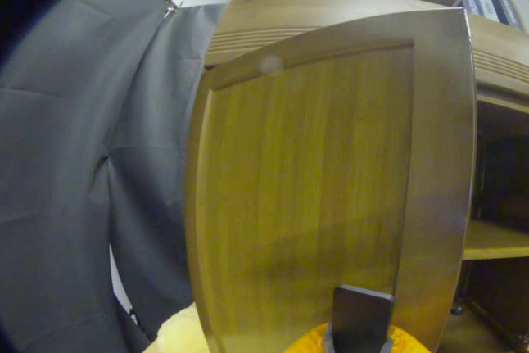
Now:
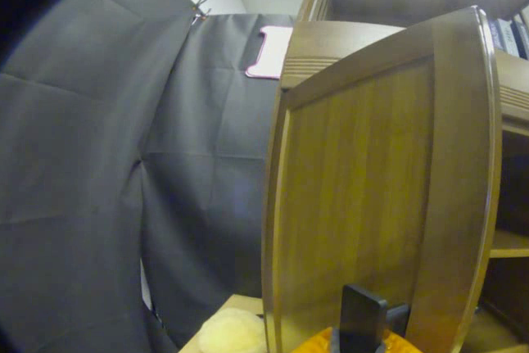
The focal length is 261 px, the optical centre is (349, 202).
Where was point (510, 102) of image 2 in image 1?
[491, 69]
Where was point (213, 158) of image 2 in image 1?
[177, 150]
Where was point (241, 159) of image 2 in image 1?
hidden
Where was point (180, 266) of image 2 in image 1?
[150, 264]
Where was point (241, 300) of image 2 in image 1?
hidden
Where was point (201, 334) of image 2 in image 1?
[160, 335]
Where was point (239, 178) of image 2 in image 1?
hidden
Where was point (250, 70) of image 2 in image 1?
hidden
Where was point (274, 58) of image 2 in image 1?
hidden
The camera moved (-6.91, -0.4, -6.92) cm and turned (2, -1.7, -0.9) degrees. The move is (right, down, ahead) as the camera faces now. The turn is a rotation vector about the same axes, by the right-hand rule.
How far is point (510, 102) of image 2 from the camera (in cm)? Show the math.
Match in image 1: (491, 69)
Lens distortion: too large to triangulate
Estimated depth ≈ 34.1 cm
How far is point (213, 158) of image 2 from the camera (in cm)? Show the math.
Match in image 1: (177, 150)
Lens distortion: too large to triangulate
Estimated depth ≈ 78.1 cm
